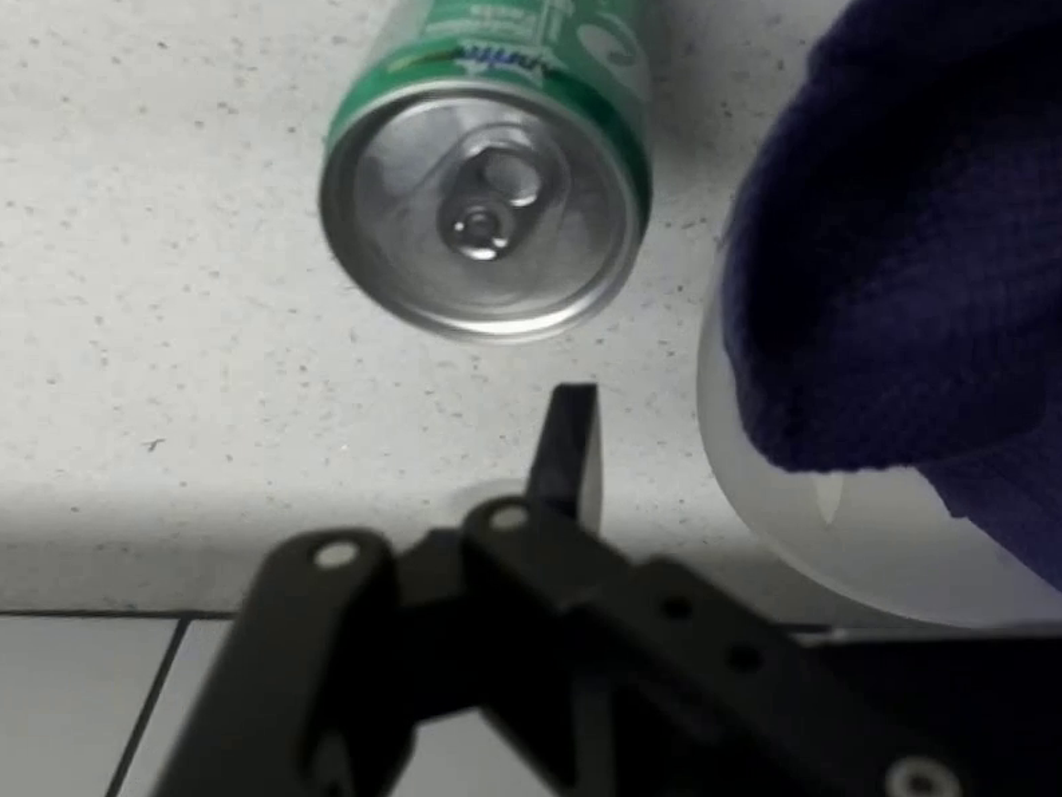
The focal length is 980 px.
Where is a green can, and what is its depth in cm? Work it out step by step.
Pixel: (489, 174)
Edges: (338, 107), (646, 107)
Apparent size = 646 - 338 = 308 px
True size ~ 5.0 cm
Distance from the camera = focal length * true size / apparent size = 980 * 5.0 / 308 = 15.9 cm
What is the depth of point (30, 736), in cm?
37.5
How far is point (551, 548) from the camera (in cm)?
11.0
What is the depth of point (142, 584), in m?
0.403
